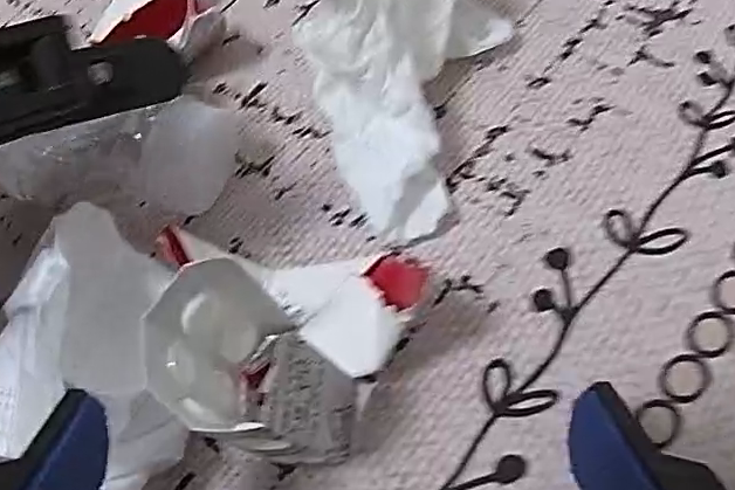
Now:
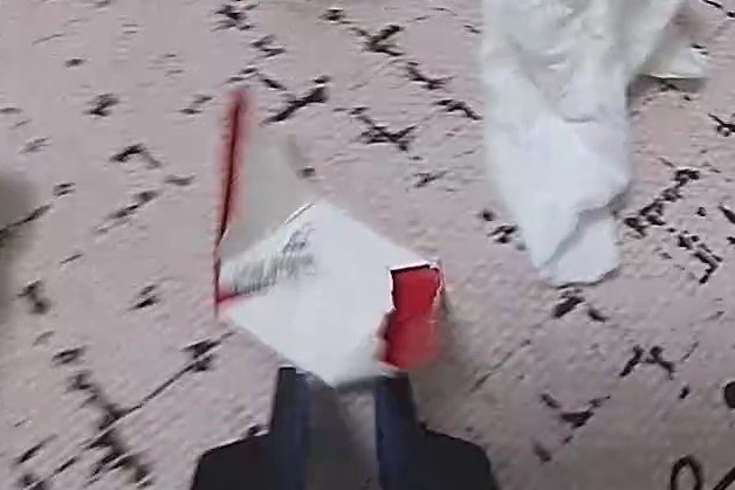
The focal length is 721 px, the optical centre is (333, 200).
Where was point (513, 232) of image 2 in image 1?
[346, 214]
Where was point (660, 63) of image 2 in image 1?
[467, 45]
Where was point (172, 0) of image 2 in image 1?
hidden
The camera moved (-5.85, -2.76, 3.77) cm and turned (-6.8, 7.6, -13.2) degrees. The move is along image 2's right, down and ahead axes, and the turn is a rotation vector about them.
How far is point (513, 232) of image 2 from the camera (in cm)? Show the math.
Same point in image 1: (346, 214)
Lens distortion: small
With the camera's turn undone = (346, 214) rotated by (6.8, -7.6, 13.2) degrees = (257, 120)
Parallax in x = 257 - 513 = -256 px
Pixels from centre = 257 - 333 = -76 px
Depth = (focal length * move right - pixels from centre * move ahead) / parallax = (721 * (-5.85) - (-76) * 3.77) / (-256) = (-4217.85 - (-286.52)) / (-256) = -3931.33 / (-256) = 15.4 cm
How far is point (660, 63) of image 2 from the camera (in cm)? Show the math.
Same point in image 1: (467, 45)
Lens distortion: too large to triangulate
Depth by eye ≈ 17.4 cm
